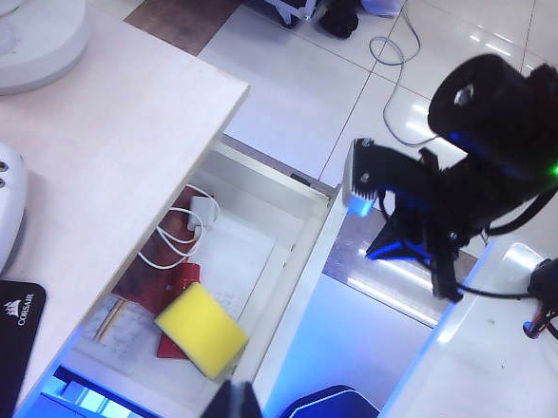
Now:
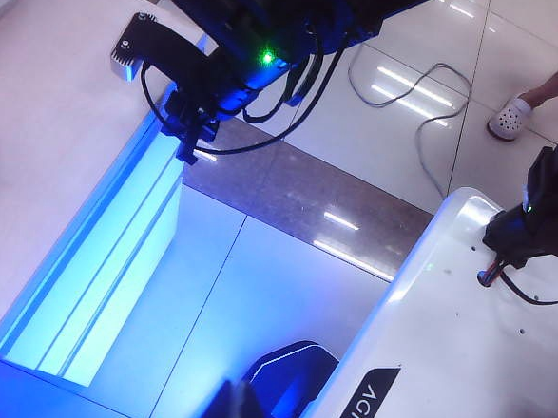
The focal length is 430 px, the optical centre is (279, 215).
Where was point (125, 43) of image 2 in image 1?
moved
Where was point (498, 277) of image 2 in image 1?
[545, 329]
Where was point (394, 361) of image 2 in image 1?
[437, 415]
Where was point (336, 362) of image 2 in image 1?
[374, 411]
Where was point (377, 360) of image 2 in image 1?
[419, 414]
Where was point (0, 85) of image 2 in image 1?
[61, 136]
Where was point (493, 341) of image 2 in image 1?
[542, 397]
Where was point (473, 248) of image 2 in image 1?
[518, 298]
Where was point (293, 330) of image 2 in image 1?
[328, 373]
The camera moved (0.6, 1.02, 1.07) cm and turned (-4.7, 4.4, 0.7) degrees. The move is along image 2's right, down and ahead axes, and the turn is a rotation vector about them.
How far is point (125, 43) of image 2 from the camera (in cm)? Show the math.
In image 1: it moved, so can't triangulate
Estimated depth ≈ 39.1 cm
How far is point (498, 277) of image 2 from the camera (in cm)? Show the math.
In image 1: (545, 329)
Lens distortion: small
With the camera's turn undone = (545, 329) rotated by (4.7, -4.4, -0.7) degrees = (498, 285)
Parallax in y = 285 - 277 = 8 px, too small to triangulate
Estimated depth ≈ 51.2 cm
